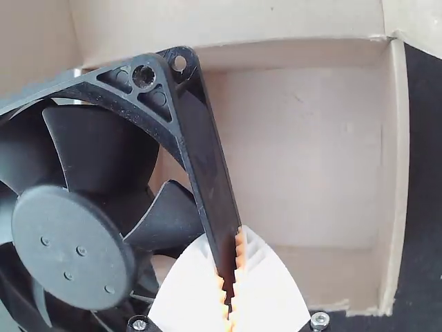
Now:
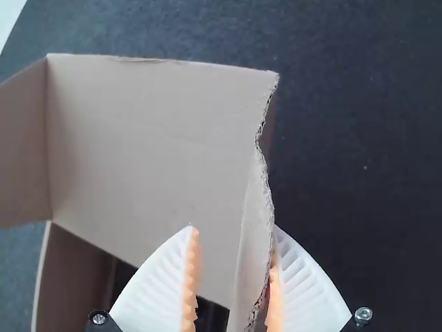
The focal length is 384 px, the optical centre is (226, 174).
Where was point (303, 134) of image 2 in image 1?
out of view
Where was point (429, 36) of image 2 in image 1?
out of view
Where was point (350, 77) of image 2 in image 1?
out of view
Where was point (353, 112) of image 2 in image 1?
out of view
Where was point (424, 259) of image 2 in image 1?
out of view
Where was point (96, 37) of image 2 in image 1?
out of view
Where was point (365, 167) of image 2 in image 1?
out of view
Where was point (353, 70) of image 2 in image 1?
out of view
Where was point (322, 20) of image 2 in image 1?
out of view
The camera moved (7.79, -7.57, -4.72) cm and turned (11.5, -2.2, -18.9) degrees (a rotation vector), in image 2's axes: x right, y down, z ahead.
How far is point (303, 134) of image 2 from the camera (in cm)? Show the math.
In image 1: out of view, so can't triangulate
Estimated depth ≈ 29.2 cm
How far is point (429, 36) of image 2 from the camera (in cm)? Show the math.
In image 1: out of view, so can't triangulate
Estimated depth ≈ 26.1 cm
